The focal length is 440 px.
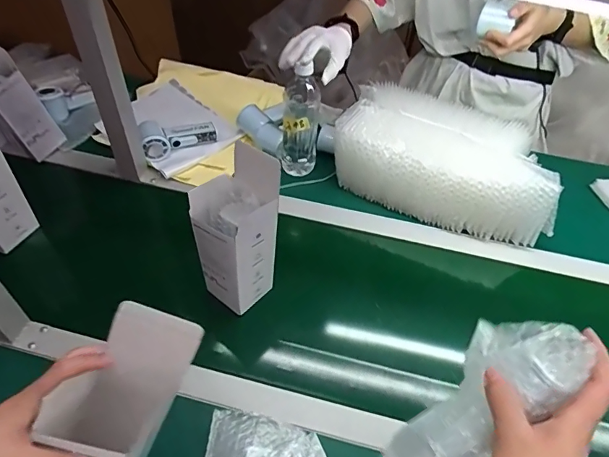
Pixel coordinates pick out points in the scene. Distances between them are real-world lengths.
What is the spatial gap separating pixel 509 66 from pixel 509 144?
207mm

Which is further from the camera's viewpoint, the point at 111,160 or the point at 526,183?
the point at 111,160

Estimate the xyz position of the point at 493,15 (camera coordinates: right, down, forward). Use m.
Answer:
(0.304, -0.343, 0.708)

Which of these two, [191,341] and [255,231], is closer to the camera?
[191,341]

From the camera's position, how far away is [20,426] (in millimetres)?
322

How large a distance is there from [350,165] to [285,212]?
14.6 cm

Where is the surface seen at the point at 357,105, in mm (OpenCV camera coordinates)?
(97, -226, 806)

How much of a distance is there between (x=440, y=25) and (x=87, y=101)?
74.0cm

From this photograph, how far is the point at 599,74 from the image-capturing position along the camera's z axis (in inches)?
59.26

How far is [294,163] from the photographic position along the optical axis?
2.728ft

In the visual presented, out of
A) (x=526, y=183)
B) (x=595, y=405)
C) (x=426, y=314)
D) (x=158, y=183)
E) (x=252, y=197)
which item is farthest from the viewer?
(x=426, y=314)

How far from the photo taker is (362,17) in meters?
0.889

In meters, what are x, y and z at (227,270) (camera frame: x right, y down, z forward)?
(-0.105, 0.058, 0.601)

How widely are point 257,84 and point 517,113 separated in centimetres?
58.1

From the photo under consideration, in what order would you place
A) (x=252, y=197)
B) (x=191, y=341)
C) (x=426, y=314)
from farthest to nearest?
(x=426, y=314), (x=252, y=197), (x=191, y=341)

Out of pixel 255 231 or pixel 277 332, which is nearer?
pixel 255 231

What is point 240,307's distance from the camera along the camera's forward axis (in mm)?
633

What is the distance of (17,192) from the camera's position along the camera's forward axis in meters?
0.669

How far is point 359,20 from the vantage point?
0.891 meters

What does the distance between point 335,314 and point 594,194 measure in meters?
0.610

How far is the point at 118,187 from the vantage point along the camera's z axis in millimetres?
853

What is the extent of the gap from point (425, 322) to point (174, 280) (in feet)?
1.983

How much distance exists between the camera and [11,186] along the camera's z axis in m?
0.657
